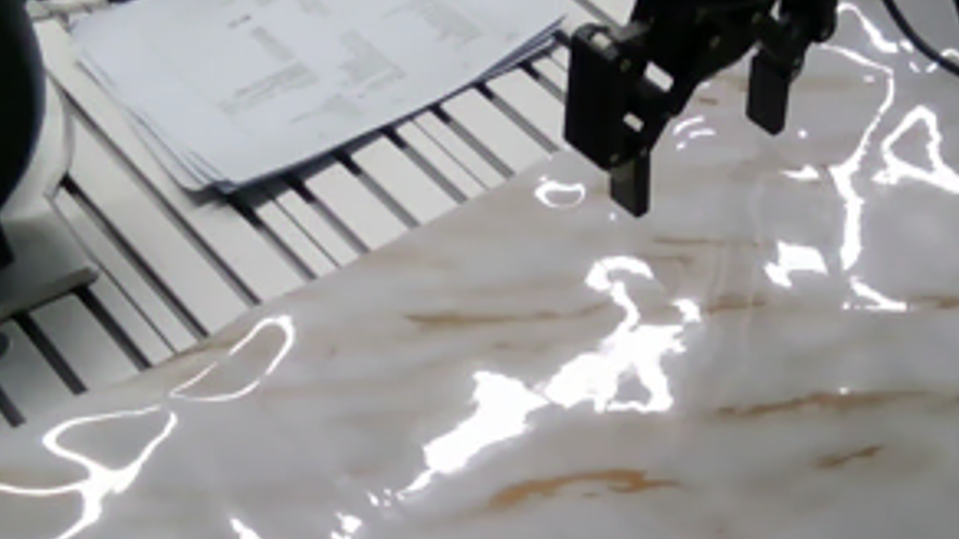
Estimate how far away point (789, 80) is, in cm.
73.7
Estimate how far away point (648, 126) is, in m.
0.681
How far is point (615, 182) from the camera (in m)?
0.707
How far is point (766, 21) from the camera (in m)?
0.680
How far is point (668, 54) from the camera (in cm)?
66.2
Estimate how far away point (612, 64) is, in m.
0.638
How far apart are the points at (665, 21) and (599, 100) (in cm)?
4.3
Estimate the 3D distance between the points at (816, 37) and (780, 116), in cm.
4.3
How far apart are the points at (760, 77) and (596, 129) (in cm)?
12.2
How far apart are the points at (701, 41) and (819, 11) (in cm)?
8.5
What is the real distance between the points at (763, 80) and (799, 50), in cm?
2.7
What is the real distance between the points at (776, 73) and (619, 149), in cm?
10.1
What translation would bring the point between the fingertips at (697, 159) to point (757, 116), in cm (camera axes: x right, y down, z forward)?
3.0, -2.5, 1.8
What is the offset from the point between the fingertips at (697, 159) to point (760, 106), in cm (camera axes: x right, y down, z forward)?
3.2, -2.9, 1.2
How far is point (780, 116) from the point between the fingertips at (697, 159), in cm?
4.7
